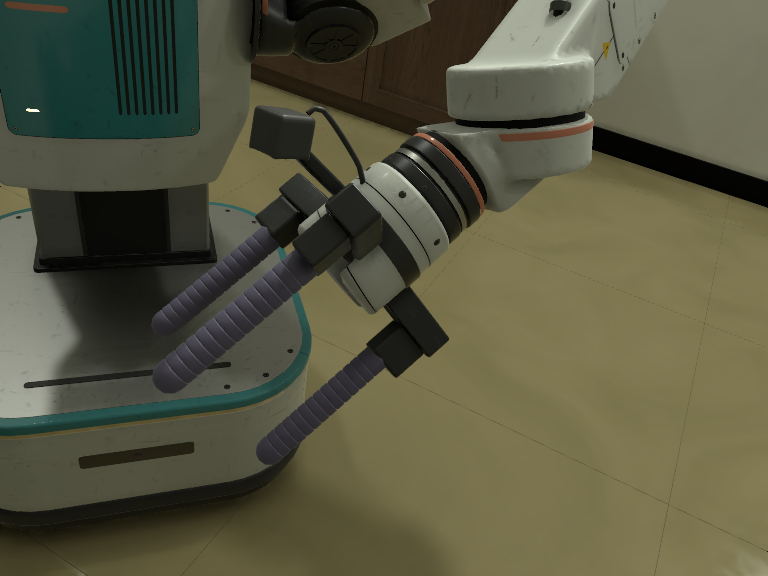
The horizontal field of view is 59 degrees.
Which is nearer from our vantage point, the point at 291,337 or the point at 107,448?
the point at 107,448

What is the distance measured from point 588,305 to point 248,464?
952 millimetres

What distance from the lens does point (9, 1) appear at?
0.615 meters

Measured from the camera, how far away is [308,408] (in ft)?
1.313

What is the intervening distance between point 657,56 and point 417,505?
1697 millimetres

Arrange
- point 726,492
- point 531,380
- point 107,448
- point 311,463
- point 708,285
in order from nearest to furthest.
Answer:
point 107,448 → point 311,463 → point 726,492 → point 531,380 → point 708,285

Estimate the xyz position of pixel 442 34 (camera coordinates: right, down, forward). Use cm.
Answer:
(17.2, -74.5, 197.3)

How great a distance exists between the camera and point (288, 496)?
3.462ft

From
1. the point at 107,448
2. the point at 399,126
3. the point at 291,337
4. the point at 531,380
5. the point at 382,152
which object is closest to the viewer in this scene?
the point at 107,448

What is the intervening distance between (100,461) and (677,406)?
1074mm

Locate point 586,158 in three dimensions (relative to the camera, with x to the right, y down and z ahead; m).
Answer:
(0.119, -0.076, 0.395)

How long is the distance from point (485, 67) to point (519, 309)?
1201 mm

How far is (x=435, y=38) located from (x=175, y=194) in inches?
49.18

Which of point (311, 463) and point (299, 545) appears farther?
point (311, 463)

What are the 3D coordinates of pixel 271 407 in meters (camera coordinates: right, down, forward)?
(-0.152, 0.161, 0.906)

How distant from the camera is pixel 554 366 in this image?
1395 mm

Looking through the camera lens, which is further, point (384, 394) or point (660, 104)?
point (660, 104)

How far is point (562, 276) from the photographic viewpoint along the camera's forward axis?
5.482 feet

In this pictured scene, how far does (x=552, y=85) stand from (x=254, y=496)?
2.821 ft

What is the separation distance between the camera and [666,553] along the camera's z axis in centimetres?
107.3

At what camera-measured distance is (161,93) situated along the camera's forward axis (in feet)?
2.309

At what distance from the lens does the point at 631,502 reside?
1.144m

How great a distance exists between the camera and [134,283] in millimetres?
1009
